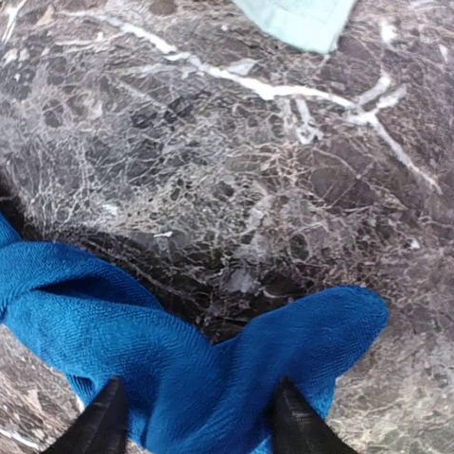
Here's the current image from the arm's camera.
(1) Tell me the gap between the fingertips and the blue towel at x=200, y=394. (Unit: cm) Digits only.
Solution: 0.5
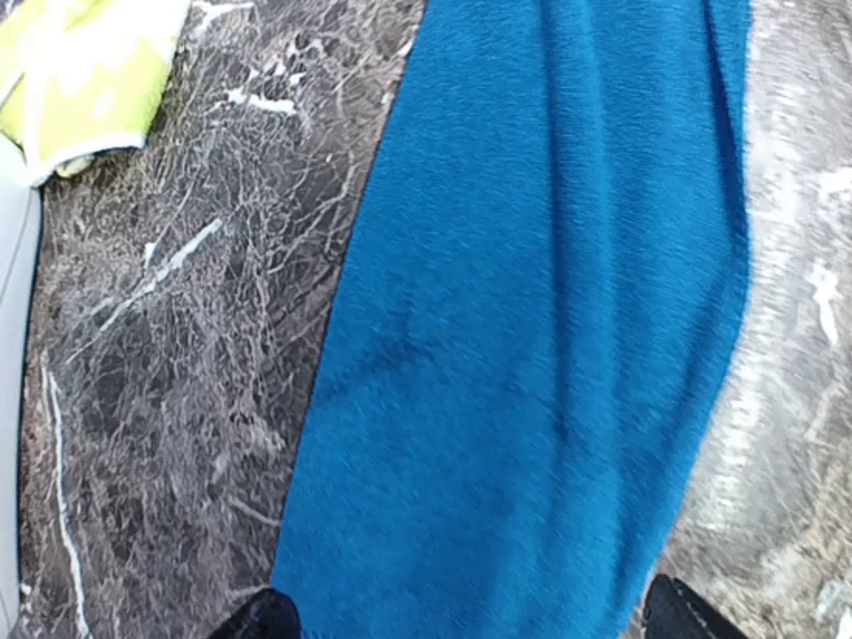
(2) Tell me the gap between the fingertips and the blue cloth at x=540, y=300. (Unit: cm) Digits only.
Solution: 10.6
